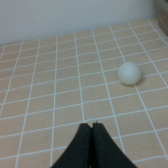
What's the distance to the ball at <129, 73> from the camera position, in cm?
Its depth is about 34.2 cm.
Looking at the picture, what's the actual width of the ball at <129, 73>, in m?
About 0.038 m.
